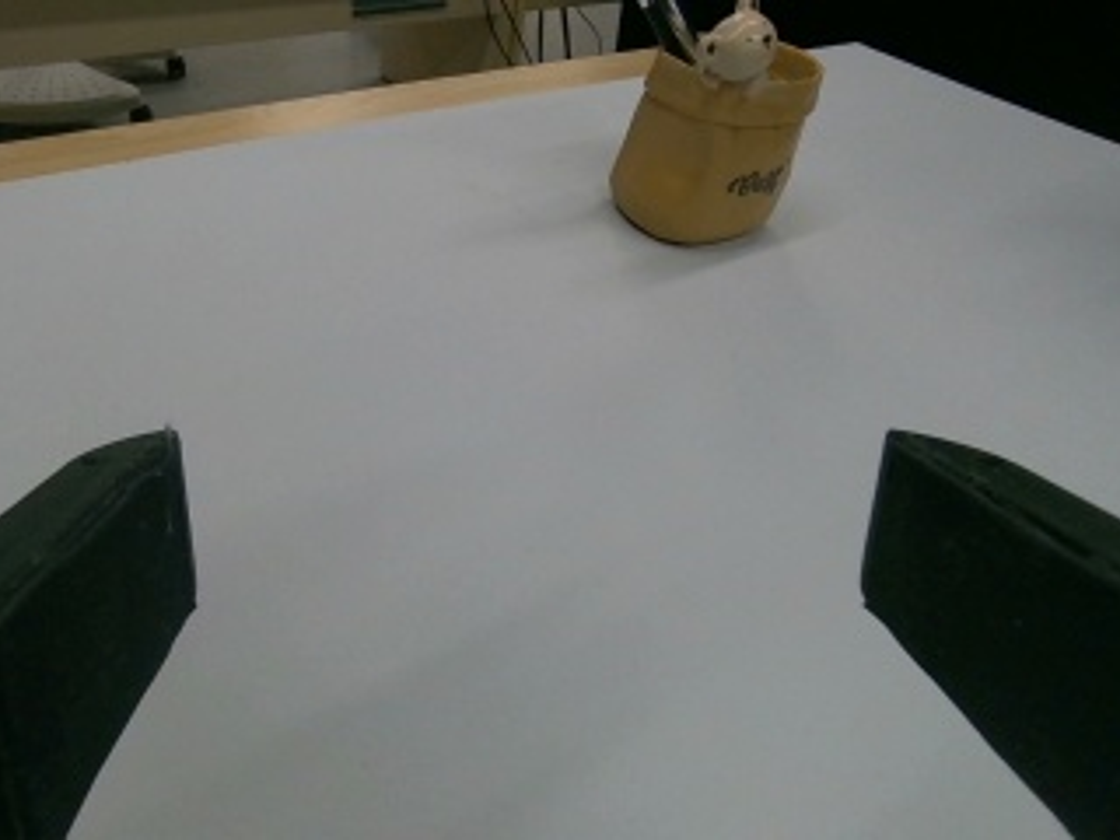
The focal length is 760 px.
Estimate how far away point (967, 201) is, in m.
0.427
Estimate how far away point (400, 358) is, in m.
0.291
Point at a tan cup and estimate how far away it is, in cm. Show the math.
Position in the image: (701, 166)
Edges: (638, 110), (789, 165)
Apparent size = √((789 − 638)² + (165 − 110)²) = 161 px
Physical size ≈ 7.5 cm
Distance = focal length × physical size / apparent size = 760 × 7.5 / 161 = 35.4 cm
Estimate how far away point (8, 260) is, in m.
0.322
